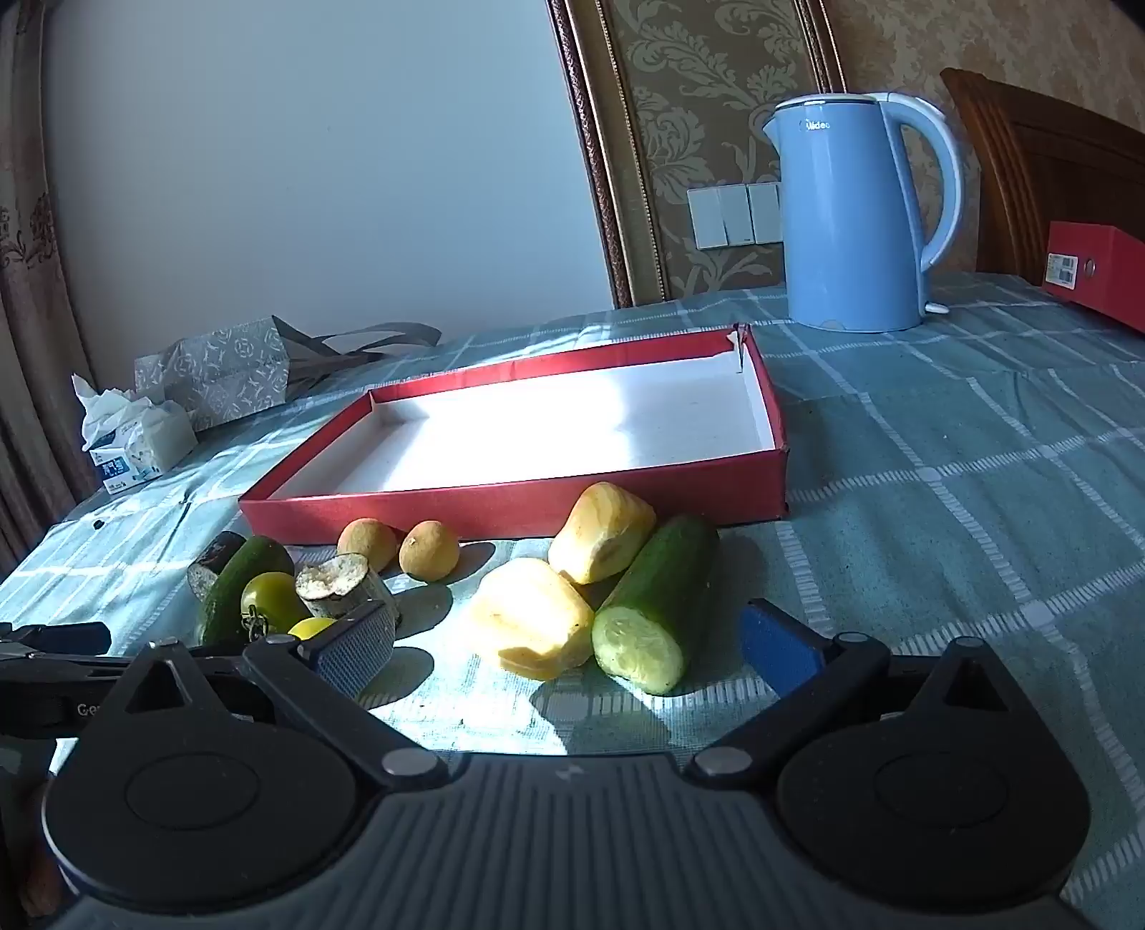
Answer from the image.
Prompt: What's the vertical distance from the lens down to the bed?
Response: 0.143 metres

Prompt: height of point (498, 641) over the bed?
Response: 0.018 metres

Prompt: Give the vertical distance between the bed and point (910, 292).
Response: 0.033 metres

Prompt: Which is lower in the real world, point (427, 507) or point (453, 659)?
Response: point (453, 659)

